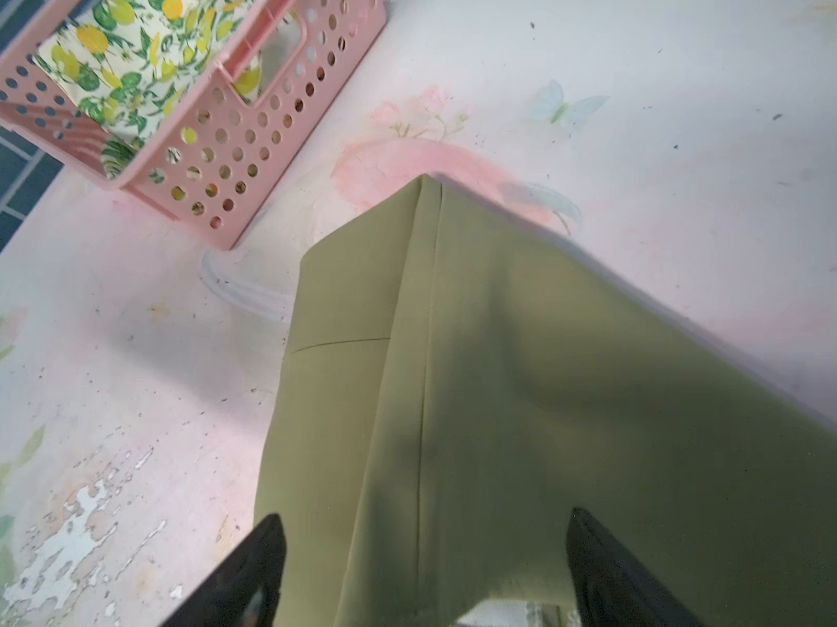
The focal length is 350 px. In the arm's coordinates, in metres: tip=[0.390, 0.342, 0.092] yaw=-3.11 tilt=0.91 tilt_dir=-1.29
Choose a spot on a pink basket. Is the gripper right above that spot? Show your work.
Pink basket: pixel (250, 138)
Going straight down, the gripper lands at: (471, 512)
Offset right in the picture ≈ -0.135 m
Offset up in the picture ≈ 0.223 m
Picture right, in the arm's axes = (cos(yaw), sin(yaw)) = (cos(-3.11), sin(-3.11)) = (-1.000, -0.032)
Picture up, in the arm's axes = (-sin(yaw), cos(yaw)) = (0.032, -1.000)
Move = offset right × picture right + offset up × picture up = -0.135 × (-1.000, -0.032) + 0.223 × (0.032, -1.000) = (0.142, -0.219) m
Target = tip + move = (0.390, 0.342) + (0.142, -0.219) = (0.532, 0.123) m
Length of the move = √(0.142² + (-0.219)²) = 0.261 m
Lined up (within 0.02 m)? 0.261 ≥ 0.02, so no
